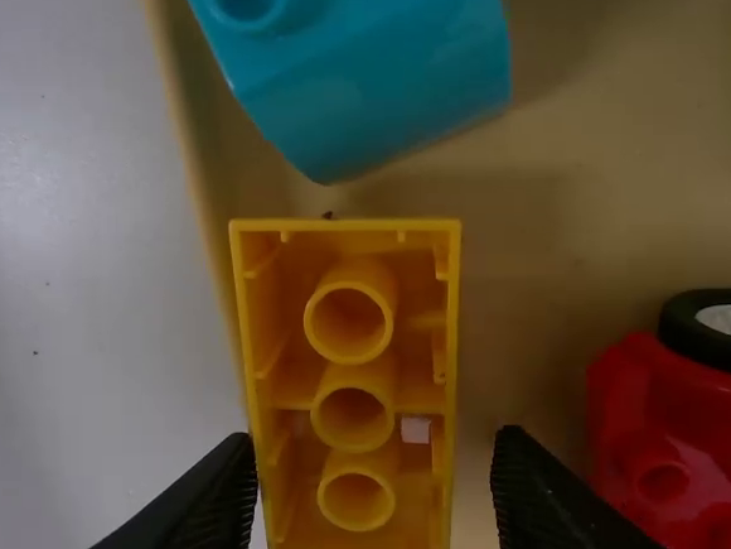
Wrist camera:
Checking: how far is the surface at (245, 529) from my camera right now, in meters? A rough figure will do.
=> 0.09 meters
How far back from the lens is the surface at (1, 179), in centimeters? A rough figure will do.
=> 10 centimeters
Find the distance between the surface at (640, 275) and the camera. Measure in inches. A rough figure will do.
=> 4 inches
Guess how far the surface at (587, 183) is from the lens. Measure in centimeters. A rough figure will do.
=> 9 centimeters
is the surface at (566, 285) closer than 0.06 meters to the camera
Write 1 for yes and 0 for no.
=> 0
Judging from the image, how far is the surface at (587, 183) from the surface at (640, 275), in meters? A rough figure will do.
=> 0.02 meters
